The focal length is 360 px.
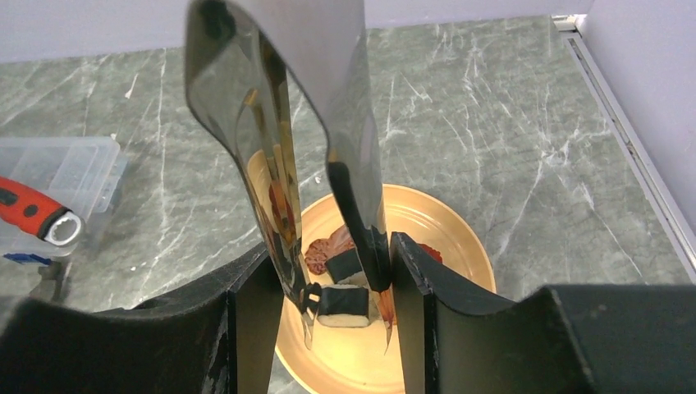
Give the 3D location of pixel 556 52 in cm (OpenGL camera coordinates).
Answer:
(27.3, 19.3, -47.5)

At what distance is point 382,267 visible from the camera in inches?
4.93

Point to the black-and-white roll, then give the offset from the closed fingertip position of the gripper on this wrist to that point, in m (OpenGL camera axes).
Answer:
(343,302), offset (-0.003, -0.066, -0.132)

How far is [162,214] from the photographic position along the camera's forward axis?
386 mm

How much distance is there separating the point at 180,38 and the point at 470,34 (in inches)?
16.52

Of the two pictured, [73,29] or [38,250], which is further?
[73,29]

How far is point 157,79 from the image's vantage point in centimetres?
49.4

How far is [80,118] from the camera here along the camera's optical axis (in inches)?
18.34

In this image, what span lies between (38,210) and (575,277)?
0.501 metres

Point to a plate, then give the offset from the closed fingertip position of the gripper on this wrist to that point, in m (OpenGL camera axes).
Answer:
(460,246), offset (0.104, -0.029, -0.184)

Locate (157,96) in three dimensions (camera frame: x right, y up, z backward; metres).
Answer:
(-0.265, 0.133, -0.477)

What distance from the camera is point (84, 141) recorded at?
383mm

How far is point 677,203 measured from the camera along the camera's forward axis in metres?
0.378

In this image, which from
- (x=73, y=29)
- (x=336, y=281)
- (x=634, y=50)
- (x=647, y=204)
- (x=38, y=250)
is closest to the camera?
(x=336, y=281)

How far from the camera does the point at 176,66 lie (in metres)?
0.504

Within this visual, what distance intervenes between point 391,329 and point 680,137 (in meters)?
0.377

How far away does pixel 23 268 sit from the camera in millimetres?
365

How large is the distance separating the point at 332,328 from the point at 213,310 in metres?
0.258

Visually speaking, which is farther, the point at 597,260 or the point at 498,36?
the point at 498,36
